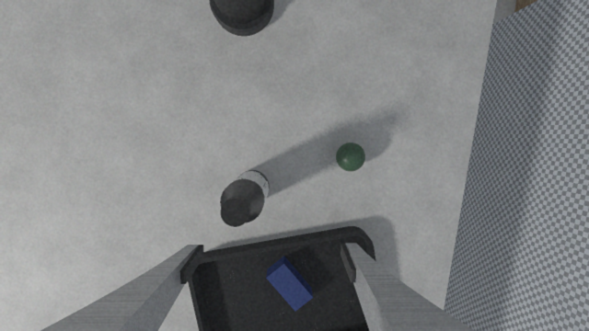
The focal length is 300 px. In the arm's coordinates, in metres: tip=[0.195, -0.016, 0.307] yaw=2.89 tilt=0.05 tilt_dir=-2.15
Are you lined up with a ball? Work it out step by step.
Ball: at (351, 156)
Going straight down, the gripper lands at: (282, 171)
Gap right in the image ≈ 0.097 m
Gap up in the image ≈ 0.025 m
Image right, in the arm's axes = (cos(yaw), sin(yaw)) = (cos(2.89), sin(2.89)) = (-0.969, 0.249)
Image up, in the arm's axes = (-sin(yaw), cos(yaw)) = (-0.249, -0.969)
Move = gap right × image right + gap up × image up = 0.097 × (-0.969, 0.249) + 0.025 × (-0.249, -0.969) = (-0.100, 0.000) m
New position = tip + move = (0.195, -0.016) + (-0.100, 0.000) = (0.095, -0.016) m
Distance to move = √((-0.100)² + 0.000²) = 0.100 m
Lined up (within 0.02 m)? 0.100 ≥ 0.02, so no
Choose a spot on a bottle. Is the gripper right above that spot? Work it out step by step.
Bottle: at (243, 198)
Going straight down, the gripper lands at: (282, 171)
Gap right in the image ≈ -0.040 m
Gap up in the image ≈ -0.010 m
Image right, in the arm's axes = (cos(yaw), sin(yaw)) = (cos(2.89), sin(2.89)) = (-0.969, 0.249)
Image up, in the arm's axes = (-sin(yaw), cos(yaw)) = (-0.249, -0.969)
Move = gap right × image right + gap up × image up = -0.040 × (-0.969, 0.249) + (-0.010) × (-0.249, -0.969) = (0.041, 0.000) m
New position = tip + move = (0.195, -0.016) + (0.041, 0.000) = (0.236, -0.016) m
Distance to move = √(0.041² + 0.000²) = 0.041 m
Lined up (within 0.02 m)? 0.041 ≥ 0.02, so no
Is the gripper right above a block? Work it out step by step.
Block: at (289, 283)
Going straight down, the gripper lands at: (282, 171)
Gap right in the image ≈ 0.008 m
Gap up in the image ≈ -0.165 m
Image right, in the arm's axes = (cos(yaw), sin(yaw)) = (cos(2.89), sin(2.89)) = (-0.969, 0.249)
Image up, in the arm's axes = (-sin(yaw), cos(yaw)) = (-0.249, -0.969)
Move = gap right × image right + gap up × image up = 0.008 × (-0.969, 0.249) + (-0.165) × (-0.249, -0.969) = (0.033, 0.162) m
New position = tip + move = (0.195, -0.016) + (0.033, 0.162) = (0.228, 0.146) m
Distance to move = √(0.033² + 0.162²) = 0.165 m
Lined up (within 0.02 m)? 0.165 ≥ 0.02, so no
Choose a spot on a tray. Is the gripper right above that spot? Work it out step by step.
Tray: at (259, 305)
Going straight down, the gripper lands at: (282, 171)
Gap right in the image ≈ -0.039 m
Gap up in the image ≈ -0.217 m
Image right, in the arm's axes = (cos(yaw), sin(yaw)) = (cos(2.89), sin(2.89)) = (-0.969, 0.249)
Image up, in the arm's axes = (-sin(yaw), cos(yaw)) = (-0.249, -0.969)
Move = gap right × image right + gap up × image up = -0.039 × (-0.969, 0.249) + (-0.217) × (-0.249, -0.969) = (0.092, 0.201) m
New position = tip + move = (0.195, -0.016) + (0.092, 0.201) = (0.287, 0.185) m
Distance to move = √(0.092² + 0.201²) = 0.221 m
Lined up (within 0.02 m)? 0.221 ≥ 0.02, so no
